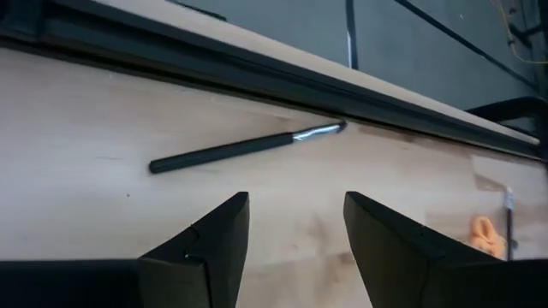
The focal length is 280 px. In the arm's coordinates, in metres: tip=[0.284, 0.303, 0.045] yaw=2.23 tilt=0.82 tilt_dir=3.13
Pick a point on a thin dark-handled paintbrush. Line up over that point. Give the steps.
Thin dark-handled paintbrush: pixel (244, 148)
Going straight down, the gripper lands at: (243, 212)
Offset right in the picture ≈ -0.004 m
Offset up in the picture ≈ 0.034 m
Picture right, in the arm's axes = (cos(yaw), sin(yaw)) = (cos(2.23), sin(2.23)) = (-0.612, 0.790)
Picture up, in the arm's axes = (-sin(yaw), cos(yaw)) = (-0.790, -0.612)
Move = offset right * picture right + offset up * picture up = -0.004 * (-0.612, 0.790) + 0.034 * (-0.790, -0.612) = (-0.024, -0.024) m
New position = tip + move = (0.284, 0.303) + (-0.024, -0.024) = (0.260, 0.279) m
Distance to move = sqrt((-0.024)^2 + (-0.024)^2) = 0.034 m
Already lined up (within 0.02 m)? 0.034 >= 0.02, so no
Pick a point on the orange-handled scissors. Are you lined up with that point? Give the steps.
Orange-handled scissors: pixel (485, 235)
Going straight down, the gripper lands at: (243, 212)
Offset right in the picture ≈ 0.300 m
Offset up in the picture ≈ -0.016 m
Picture right, in the arm's axes = (cos(yaw), sin(yaw)) = (cos(2.23), sin(2.23)) = (-0.612, 0.790)
Picture up, in the arm's axes = (-sin(yaw), cos(yaw)) = (-0.790, -0.612)
Move = offset right * picture right + offset up * picture up = 0.300 * (-0.612, 0.790) + (-0.016) * (-0.790, -0.612) = (-0.171, 0.247) m
New position = tip + move = (0.284, 0.303) + (-0.171, 0.247) = (0.113, 0.550) m
Distance to move = sqrt((-0.171)^2 + 0.247^2) = 0.300 m
Lined up (within 0.02 m)? 0.300 >= 0.02, so no
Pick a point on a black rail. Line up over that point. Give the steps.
Black rail: pixel (257, 64)
Going straight down, the gripper lands at: (243, 212)
Offset right in the picture ≈ -0.004 m
Offset up in the picture ≈ 0.080 m
Picture right, in the arm's axes = (cos(yaw), sin(yaw)) = (cos(2.23), sin(2.23)) = (-0.612, 0.790)
Picture up, in the arm's axes = (-sin(yaw), cos(yaw)) = (-0.790, -0.612)
Move = offset right * picture right + offset up * picture up = -0.004 * (-0.612, 0.790) + 0.080 * (-0.790, -0.612) = (-0.061, -0.052) m
New position = tip + move = (0.284, 0.303) + (-0.061, -0.052) = (0.223, 0.251) m
Distance to move = sqrt((-0.061)^2 + (-0.052)^2) = 0.080 m
Already lined up (within 0.02 m)? 0.080 >= 0.02, so no
